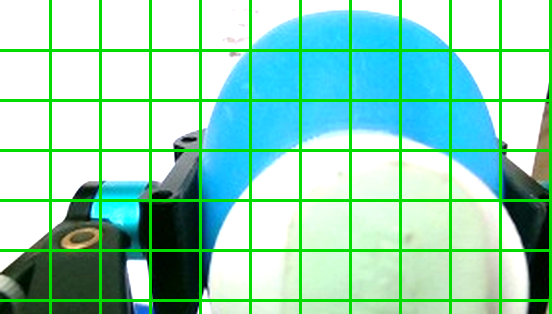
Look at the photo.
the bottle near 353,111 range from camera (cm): 7.3
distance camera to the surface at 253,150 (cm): 7.8
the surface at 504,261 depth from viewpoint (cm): 6.1
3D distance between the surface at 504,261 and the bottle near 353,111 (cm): 3.3
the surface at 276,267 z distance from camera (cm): 6.2
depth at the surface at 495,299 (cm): 6.0
